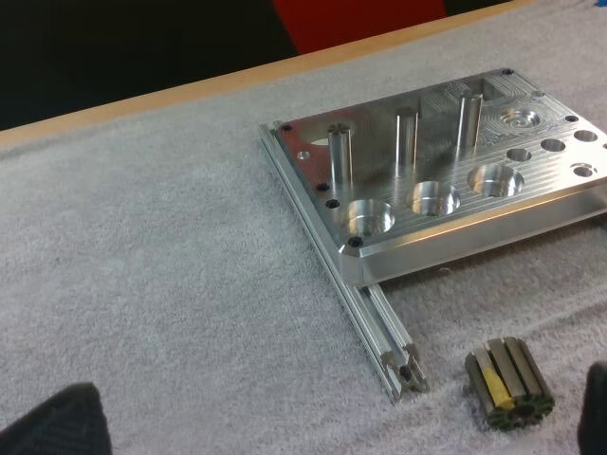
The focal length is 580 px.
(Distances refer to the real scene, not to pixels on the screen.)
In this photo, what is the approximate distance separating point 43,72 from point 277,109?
482mm

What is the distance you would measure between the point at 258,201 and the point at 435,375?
0.737 ft

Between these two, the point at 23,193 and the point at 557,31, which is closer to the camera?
the point at 23,193

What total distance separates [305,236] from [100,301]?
0.540 feet

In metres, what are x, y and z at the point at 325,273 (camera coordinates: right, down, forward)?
(0.008, 0.027, 0.438)

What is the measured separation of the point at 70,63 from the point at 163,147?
1.425 feet

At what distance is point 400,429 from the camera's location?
341mm

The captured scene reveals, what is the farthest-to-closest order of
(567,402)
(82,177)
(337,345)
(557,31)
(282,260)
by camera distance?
(557,31), (82,177), (282,260), (337,345), (567,402)

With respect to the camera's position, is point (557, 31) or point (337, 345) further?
point (557, 31)

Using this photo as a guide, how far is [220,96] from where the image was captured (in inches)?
25.72

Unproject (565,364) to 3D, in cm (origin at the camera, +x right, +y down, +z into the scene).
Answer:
(15.8, 8.0, 36.6)

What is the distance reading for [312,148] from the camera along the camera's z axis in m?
0.470

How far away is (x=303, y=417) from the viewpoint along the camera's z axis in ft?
1.152

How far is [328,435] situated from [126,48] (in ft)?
2.573

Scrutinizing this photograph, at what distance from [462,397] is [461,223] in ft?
0.375

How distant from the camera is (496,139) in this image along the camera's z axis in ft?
1.482

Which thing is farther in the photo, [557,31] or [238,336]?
[557,31]

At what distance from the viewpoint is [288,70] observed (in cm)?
68.7

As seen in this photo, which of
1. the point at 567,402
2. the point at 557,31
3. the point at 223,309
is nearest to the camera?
the point at 567,402

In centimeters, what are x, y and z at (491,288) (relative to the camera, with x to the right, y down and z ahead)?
(12.7, 3.6, 41.6)

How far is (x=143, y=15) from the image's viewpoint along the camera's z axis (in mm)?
910

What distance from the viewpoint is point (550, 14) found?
0.747 m

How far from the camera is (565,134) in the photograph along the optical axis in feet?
1.482
